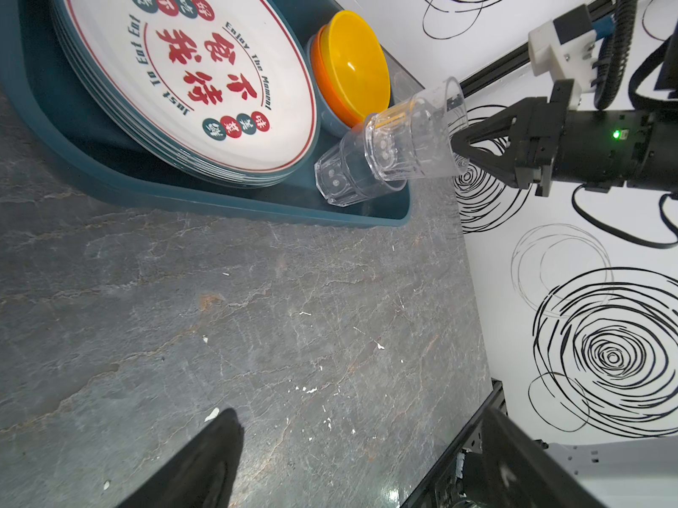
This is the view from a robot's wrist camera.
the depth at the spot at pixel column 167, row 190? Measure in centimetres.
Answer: 17.0
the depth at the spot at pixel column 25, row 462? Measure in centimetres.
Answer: 16.5
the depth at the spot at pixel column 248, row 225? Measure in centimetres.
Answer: 28.5
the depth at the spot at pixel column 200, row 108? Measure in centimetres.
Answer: 24.2
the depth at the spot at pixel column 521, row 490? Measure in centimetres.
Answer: 6.7
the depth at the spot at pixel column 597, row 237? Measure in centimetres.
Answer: 56.2
